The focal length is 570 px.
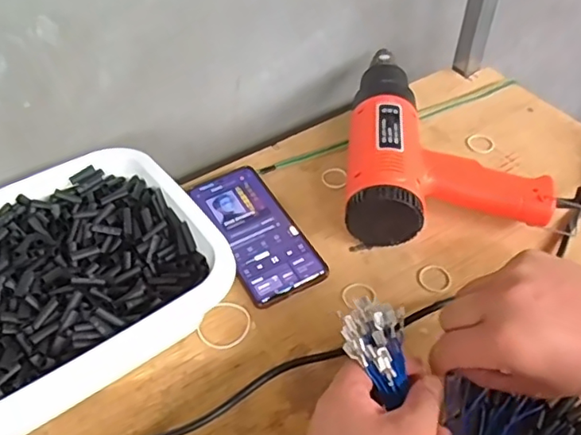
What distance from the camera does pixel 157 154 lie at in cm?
64.5

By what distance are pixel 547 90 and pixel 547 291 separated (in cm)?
80.9

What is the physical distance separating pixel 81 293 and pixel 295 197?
256mm

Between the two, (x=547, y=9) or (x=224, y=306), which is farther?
(x=547, y=9)

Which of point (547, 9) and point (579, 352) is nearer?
point (579, 352)

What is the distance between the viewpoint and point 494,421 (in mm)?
423

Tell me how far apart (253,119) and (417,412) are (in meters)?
0.438

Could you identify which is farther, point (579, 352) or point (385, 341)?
point (385, 341)

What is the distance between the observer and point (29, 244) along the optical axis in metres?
0.461

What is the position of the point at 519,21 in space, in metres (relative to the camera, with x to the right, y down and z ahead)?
(0.371, -0.320, 0.942)

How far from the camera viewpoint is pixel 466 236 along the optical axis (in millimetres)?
555

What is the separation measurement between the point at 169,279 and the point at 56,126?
21.9 centimetres

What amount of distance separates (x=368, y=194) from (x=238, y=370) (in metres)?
0.190

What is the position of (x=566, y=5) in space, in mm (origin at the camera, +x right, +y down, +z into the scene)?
(466, -360, 986)

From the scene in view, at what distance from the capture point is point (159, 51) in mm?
588

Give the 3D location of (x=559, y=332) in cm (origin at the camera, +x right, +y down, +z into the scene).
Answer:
(15.7, 6.8, 34.1)

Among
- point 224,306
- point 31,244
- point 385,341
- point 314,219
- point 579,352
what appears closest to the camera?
point 579,352

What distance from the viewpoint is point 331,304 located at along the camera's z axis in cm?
50.6

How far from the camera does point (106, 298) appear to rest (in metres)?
0.431

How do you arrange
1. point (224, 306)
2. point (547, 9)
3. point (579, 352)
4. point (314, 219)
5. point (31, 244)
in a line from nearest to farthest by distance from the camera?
1. point (579, 352)
2. point (31, 244)
3. point (224, 306)
4. point (314, 219)
5. point (547, 9)

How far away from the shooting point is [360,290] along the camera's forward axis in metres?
0.516

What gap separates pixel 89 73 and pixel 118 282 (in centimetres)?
22.2

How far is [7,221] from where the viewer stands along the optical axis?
1.563 ft
